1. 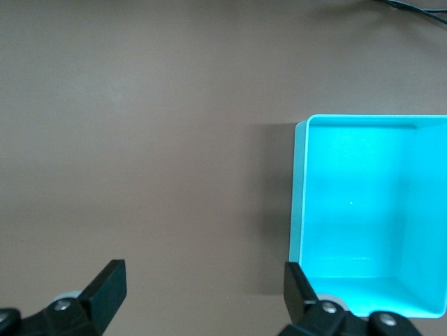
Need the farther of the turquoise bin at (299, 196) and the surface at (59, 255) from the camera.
The surface at (59, 255) is the farther one.

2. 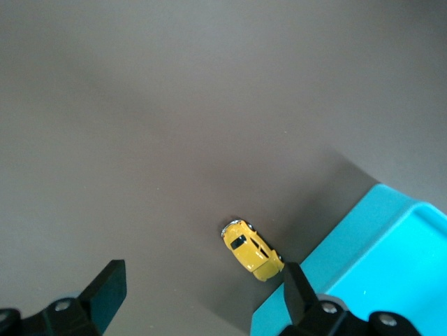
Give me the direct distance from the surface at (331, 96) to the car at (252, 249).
237 millimetres

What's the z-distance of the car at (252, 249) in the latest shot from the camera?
The camera is 388 millimetres from the car at (252, 249) in the latest shot.

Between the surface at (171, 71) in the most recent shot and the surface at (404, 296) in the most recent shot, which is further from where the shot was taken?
That would be the surface at (404, 296) in the most recent shot.

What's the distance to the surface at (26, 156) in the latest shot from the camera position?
Estimated at 414 millimetres.

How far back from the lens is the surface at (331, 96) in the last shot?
The camera is 357 millimetres from the surface at (331, 96) in the last shot.

